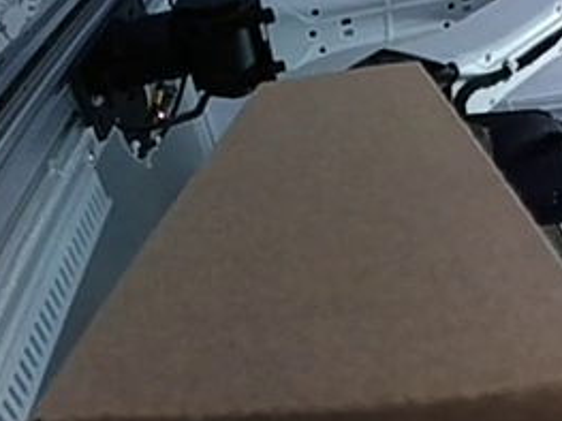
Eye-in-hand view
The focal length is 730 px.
Prompt: In three-dimensional space, how far apart are the point at 263,231 and the point at 315,338?
Response: 0.030 meters

Prompt: How far does the camera sit from the point at 263,231?
A: 0.538 meters
B: 0.168 meters
C: 0.094 meters
D: 0.301 meters
Response: C: 0.094 meters

Prompt: Depth estimate for the point at 315,338, please.
A: 0.066 meters
B: 0.132 meters
Response: A: 0.066 meters

Prompt: Estimate the camera's range to the point at 82,366.
A: 0.281 meters
B: 0.136 meters
C: 0.066 meters
Response: C: 0.066 meters

Prompt: depth from camera for the point at 295,71
A: 1.012 meters
B: 0.613 meters
C: 1.671 meters
Response: B: 0.613 meters

Prompt: camera to the point at 131,73 distance pls
A: 1.206 meters
B: 0.594 meters
C: 0.846 meters
Response: B: 0.594 meters

